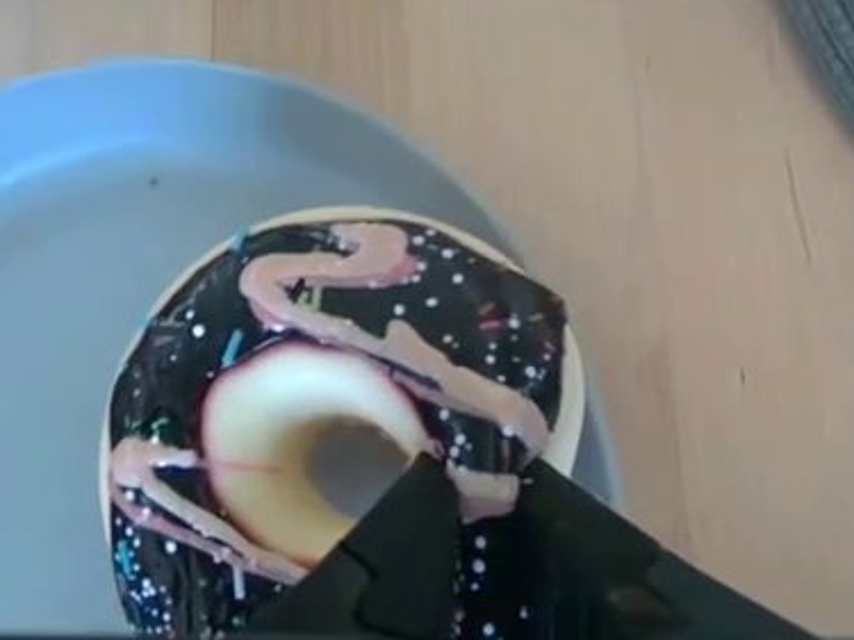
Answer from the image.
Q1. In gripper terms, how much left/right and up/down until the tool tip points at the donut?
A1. 20 millimetres left / 27 millimetres up.

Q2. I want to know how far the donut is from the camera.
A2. About 104 millimetres.

